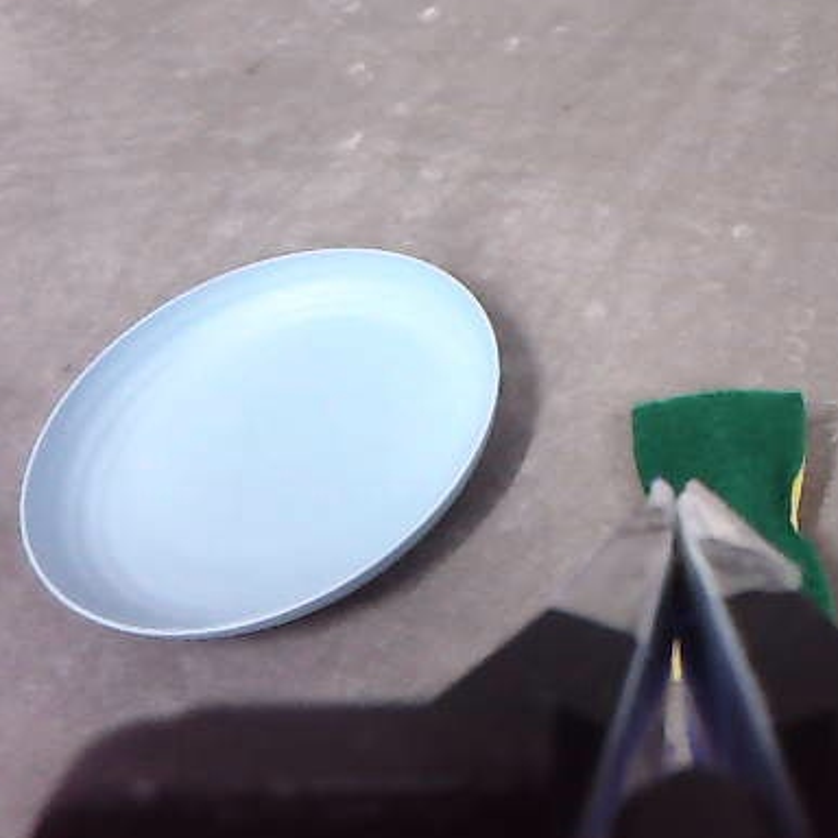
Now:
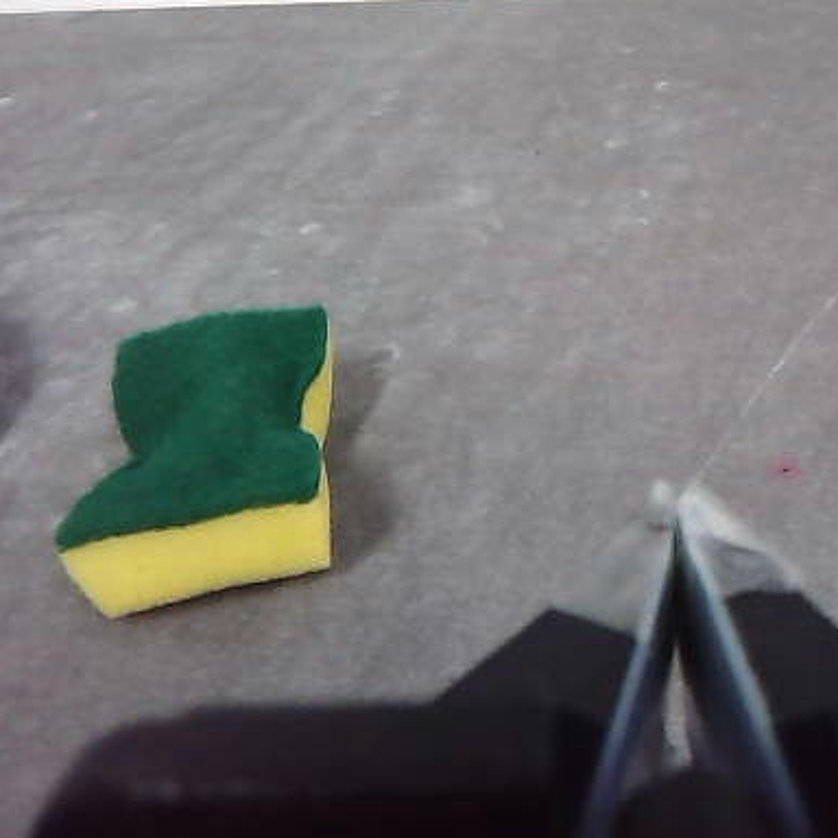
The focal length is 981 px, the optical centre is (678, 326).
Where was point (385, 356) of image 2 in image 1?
[835, 416]
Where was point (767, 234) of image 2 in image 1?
out of view
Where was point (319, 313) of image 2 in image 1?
[796, 398]
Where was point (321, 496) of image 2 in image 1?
hidden
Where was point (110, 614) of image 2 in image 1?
hidden
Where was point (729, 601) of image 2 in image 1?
on the gripper
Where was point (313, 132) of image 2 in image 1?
[723, 91]
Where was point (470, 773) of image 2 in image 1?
on the gripper
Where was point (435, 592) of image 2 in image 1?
out of view
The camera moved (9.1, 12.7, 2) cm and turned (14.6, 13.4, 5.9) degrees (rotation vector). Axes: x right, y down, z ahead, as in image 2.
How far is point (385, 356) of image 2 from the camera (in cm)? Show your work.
Same point in image 1: (835, 416)
Lens distortion: small
With the camera's turn undone = (835, 416) rotated by (-14.6, -13.4, -5.9) degrees = (628, 672)
Parallax in y = 672 - 356 = 316 px
Pixels from centre = 672 - 326 = 346 px
Depth = (focal length * move down - pixels from centre * move ahead) / parallax = (981 * 12.7 - 346 * 2) / 316 = (12458.7 - 692) / 316 = 11766.7 / 316 = 37.2 cm
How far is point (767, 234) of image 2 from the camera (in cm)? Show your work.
Same point in image 1: out of view, so can't triangulate
Estimated depth ≈ 43.6 cm
